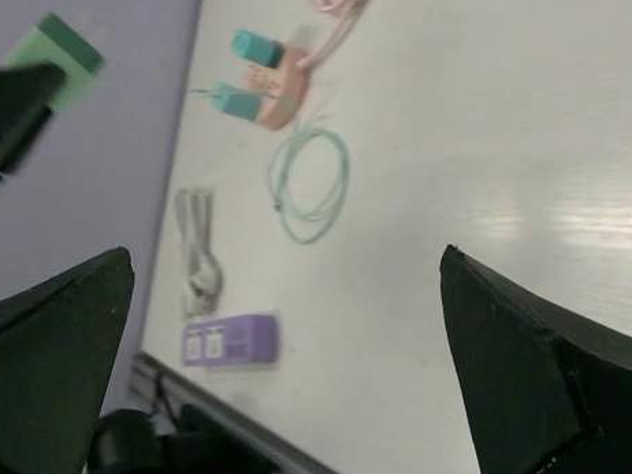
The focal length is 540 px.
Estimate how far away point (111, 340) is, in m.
0.13
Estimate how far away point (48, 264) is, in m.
0.77
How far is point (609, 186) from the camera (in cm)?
31.6
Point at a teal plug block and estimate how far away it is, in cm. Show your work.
Location: (256, 48)
Edges: (233, 39), (281, 59)
Apparent size = sqrt((281 - 233)**2 + (59 - 39)**2) = 52 px
Physical size ~ 5.7 cm
Depth = focal length * physical size / apparent size = 540 * 5.7 / 52 = 59.2 cm
